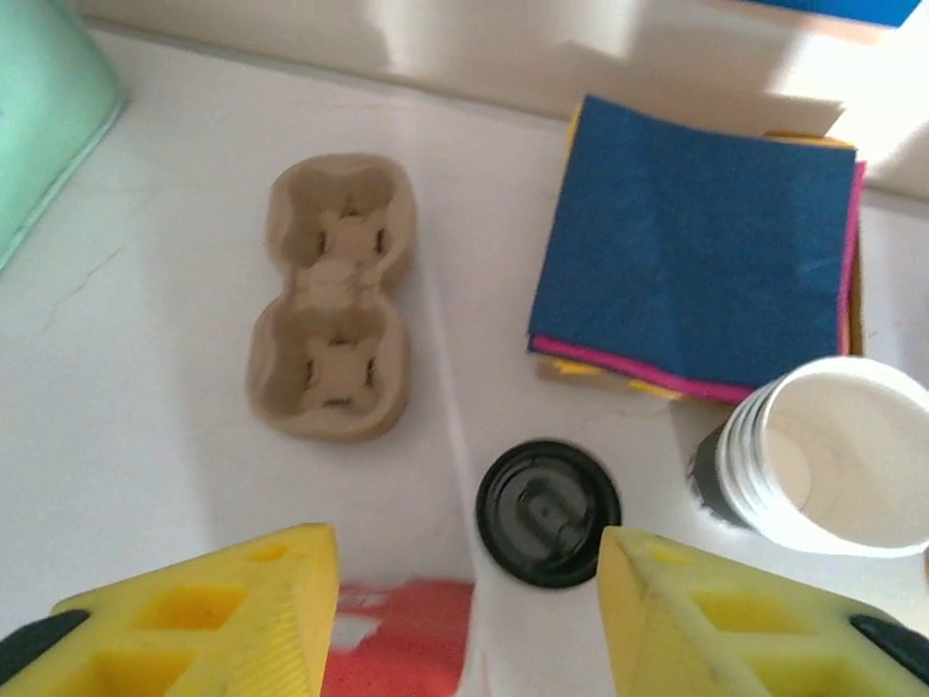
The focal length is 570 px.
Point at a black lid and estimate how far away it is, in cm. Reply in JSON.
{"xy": [550, 511], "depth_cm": 36.3}
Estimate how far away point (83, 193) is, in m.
0.517
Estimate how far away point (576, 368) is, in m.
0.374
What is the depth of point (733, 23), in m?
0.398
